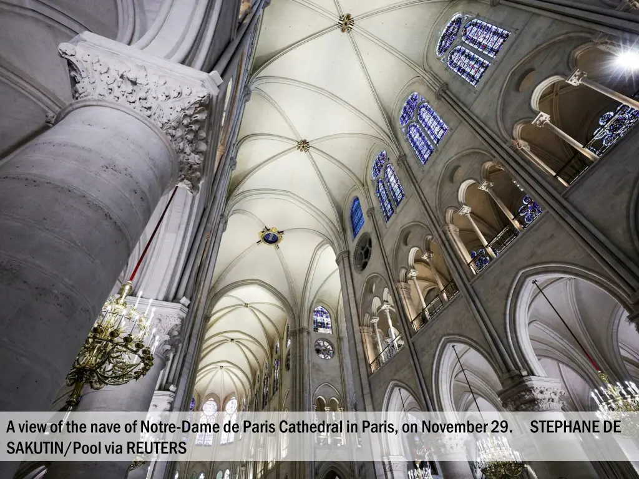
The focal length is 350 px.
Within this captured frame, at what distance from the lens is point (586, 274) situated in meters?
6.01

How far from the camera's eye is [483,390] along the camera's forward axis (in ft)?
48.0

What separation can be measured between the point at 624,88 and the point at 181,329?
40.4 ft

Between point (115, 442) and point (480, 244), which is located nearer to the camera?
point (115, 442)

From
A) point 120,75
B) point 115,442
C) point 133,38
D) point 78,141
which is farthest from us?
point 115,442

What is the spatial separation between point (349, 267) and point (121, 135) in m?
14.0

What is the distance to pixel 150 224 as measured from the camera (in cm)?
594

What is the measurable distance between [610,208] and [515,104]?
12.0ft

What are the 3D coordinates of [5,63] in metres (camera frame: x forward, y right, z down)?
(4.59, -4.09, -2.30)

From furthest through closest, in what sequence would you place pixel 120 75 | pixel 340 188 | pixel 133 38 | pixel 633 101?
pixel 340 188, pixel 633 101, pixel 133 38, pixel 120 75

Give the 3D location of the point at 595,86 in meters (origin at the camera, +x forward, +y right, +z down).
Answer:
(6.76, 5.30, -2.94)

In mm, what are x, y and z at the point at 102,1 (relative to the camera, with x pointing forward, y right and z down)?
(4469, -2749, -3018)

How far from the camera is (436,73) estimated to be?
1180 centimetres

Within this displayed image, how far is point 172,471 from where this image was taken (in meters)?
9.70

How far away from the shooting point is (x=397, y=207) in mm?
12922

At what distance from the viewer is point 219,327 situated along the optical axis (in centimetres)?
2605

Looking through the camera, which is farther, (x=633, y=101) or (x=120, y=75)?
(x=633, y=101)

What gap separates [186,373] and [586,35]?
1191cm

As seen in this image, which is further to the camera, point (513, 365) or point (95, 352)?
point (513, 365)

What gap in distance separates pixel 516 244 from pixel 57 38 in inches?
344

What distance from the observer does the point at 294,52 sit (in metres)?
13.6

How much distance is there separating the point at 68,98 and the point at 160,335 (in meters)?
3.66

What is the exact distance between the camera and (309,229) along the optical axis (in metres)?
19.3
